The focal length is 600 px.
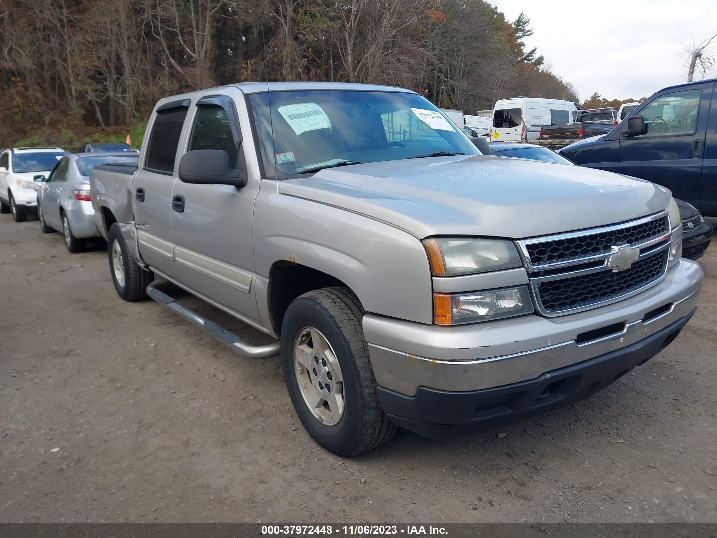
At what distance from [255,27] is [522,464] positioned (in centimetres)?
2800

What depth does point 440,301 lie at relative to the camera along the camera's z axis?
237 cm

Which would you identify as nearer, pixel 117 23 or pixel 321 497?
pixel 321 497

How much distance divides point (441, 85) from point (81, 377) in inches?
1564

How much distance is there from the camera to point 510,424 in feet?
8.46

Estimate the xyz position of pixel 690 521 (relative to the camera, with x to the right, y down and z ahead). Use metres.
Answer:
(1.38, 1.05, 2.50)

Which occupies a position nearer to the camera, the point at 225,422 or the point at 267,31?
the point at 225,422

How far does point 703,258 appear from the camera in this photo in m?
6.98

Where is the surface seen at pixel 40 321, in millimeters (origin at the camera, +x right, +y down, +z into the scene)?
(-2968, 493, 5613)

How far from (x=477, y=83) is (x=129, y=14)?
24.0 meters

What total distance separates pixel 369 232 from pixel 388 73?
25813 mm

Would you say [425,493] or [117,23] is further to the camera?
[117,23]

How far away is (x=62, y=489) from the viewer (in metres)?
2.92

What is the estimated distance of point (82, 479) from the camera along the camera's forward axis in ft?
9.85

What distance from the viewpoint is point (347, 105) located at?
12.6 feet

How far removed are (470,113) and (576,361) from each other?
43603 millimetres

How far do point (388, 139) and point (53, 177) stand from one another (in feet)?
26.4

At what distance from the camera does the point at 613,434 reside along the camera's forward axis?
125 inches

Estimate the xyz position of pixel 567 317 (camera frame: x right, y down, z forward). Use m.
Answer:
(0.88, 0.21, 2.53)

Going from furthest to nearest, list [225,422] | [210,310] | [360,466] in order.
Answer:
[210,310] > [225,422] > [360,466]

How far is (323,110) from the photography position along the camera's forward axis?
374 centimetres

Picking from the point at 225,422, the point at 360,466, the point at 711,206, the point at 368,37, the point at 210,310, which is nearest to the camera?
the point at 360,466

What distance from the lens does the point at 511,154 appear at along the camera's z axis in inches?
299
